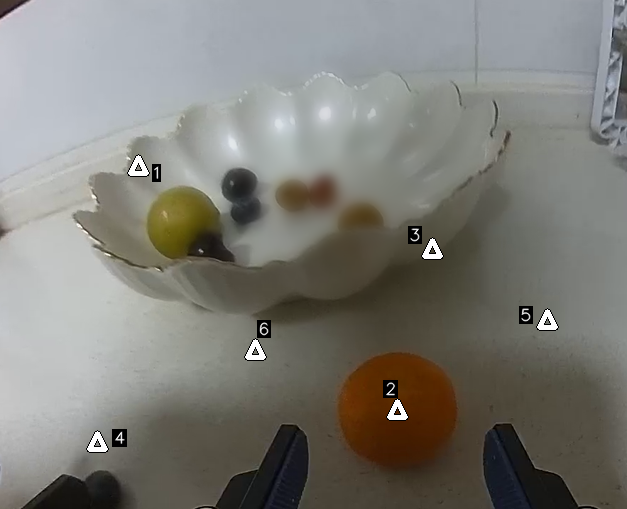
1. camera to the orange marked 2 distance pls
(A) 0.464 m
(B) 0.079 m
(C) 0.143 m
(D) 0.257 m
C
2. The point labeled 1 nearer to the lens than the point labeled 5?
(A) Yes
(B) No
B
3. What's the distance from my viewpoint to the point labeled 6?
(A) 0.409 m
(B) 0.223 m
B
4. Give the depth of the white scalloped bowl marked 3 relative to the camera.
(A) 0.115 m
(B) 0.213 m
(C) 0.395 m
B
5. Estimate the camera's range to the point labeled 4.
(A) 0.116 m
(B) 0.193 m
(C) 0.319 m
B
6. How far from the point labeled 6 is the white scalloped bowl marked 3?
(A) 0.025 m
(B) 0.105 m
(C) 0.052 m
B
